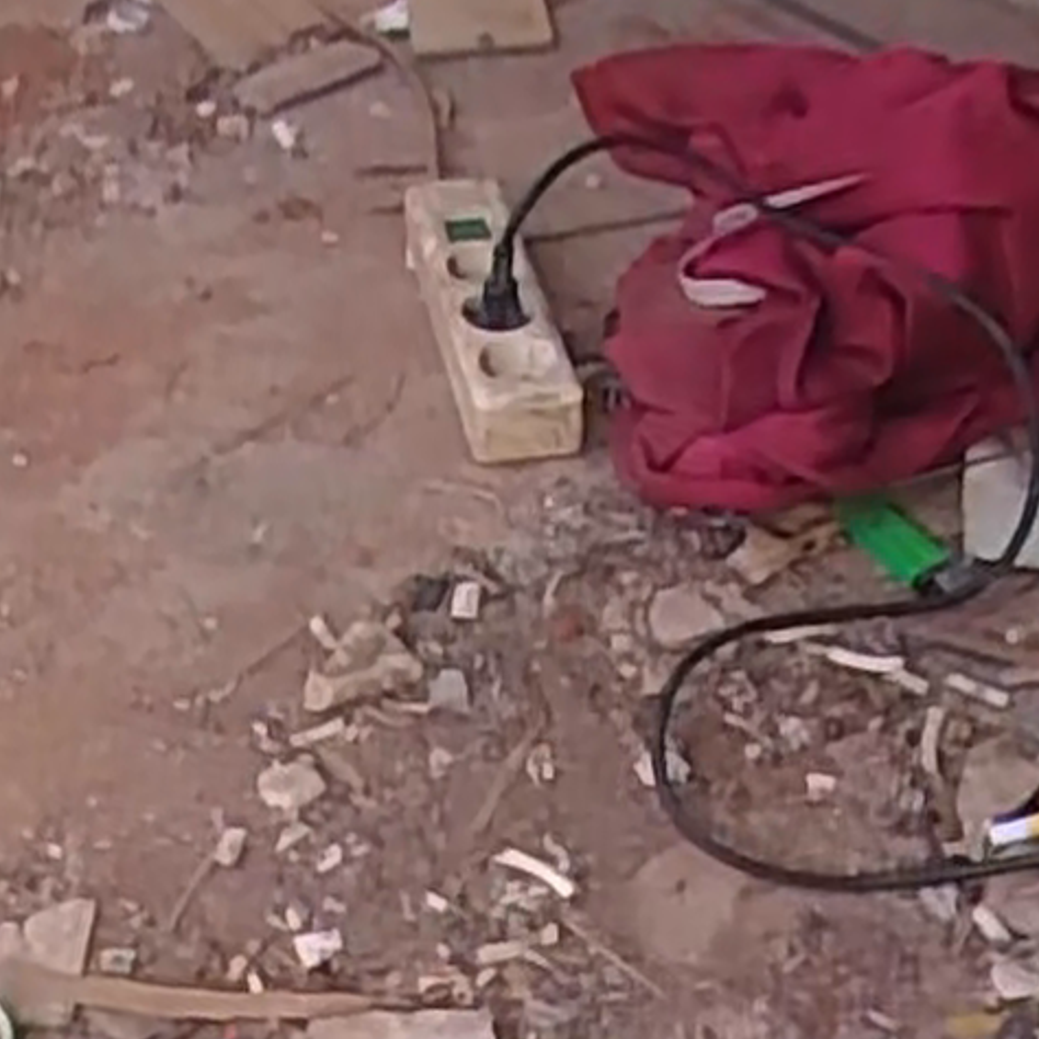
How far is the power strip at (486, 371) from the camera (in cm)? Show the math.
Edges: (446, 180), (539, 459)
True span: about 15.7 cm
Span in the image = sqrt((539 - 446)^2 + (459 - 180)^2) = 294 px
Focal length: about 1700 px
Distance from the camera = focal length * true span / span in the image = 1700 * 15.7 / 294 = 90.8 cm
